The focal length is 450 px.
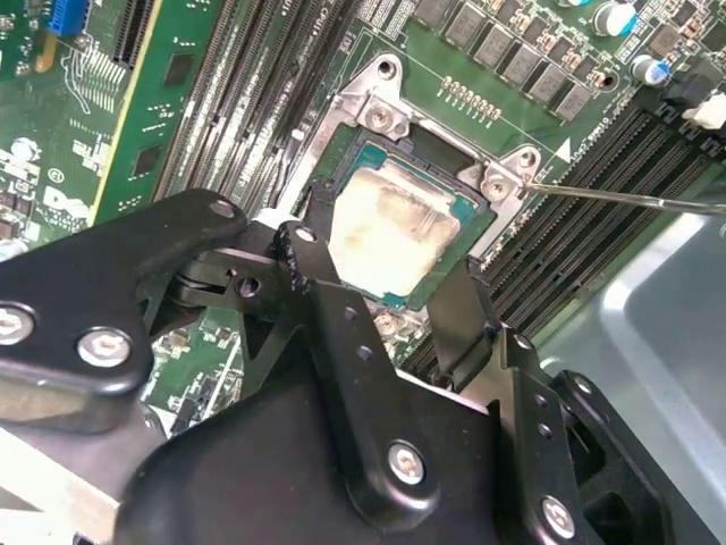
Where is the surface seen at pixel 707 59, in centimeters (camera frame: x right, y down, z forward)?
(10.4, -6.3, 13.4)

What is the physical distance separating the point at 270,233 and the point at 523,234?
0.322 feet

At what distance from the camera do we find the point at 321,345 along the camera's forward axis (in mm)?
78

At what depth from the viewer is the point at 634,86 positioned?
13.9 centimetres

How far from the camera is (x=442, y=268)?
0.176 m

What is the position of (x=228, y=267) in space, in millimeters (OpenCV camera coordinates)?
(-29, -1, 98)

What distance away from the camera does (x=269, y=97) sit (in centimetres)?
14.0

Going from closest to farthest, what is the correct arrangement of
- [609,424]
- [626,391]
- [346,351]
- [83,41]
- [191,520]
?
[191,520]
[346,351]
[609,424]
[83,41]
[626,391]

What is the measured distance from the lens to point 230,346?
0.200m

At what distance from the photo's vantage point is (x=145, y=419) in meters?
0.063

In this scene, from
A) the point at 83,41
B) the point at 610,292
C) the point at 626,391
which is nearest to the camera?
the point at 83,41

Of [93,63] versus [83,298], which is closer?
[83,298]

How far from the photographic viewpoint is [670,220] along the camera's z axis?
0.165m

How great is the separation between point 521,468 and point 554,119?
4.49 inches

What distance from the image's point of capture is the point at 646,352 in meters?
0.156

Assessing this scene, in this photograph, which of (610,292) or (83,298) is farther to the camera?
(610,292)

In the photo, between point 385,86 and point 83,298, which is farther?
point 385,86

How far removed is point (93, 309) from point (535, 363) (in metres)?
0.100

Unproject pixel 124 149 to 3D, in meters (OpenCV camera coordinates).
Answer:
(-0.064, -0.033, 0.121)

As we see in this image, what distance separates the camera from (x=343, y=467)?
63 mm

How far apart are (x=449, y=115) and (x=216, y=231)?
87mm

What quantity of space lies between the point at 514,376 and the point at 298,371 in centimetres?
4.8
